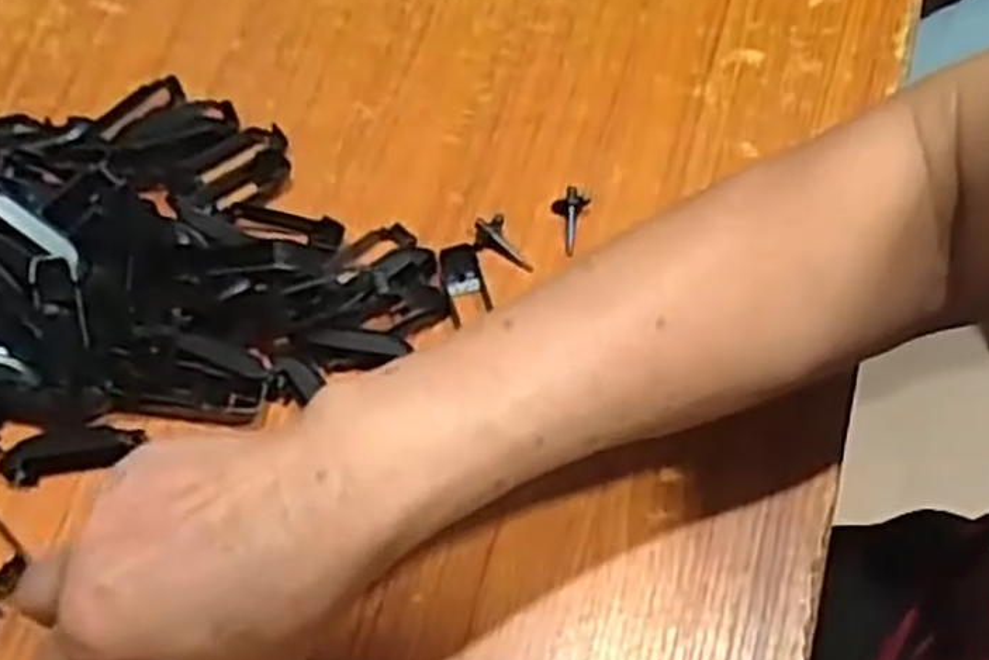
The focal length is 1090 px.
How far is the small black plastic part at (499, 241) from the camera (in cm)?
46.8
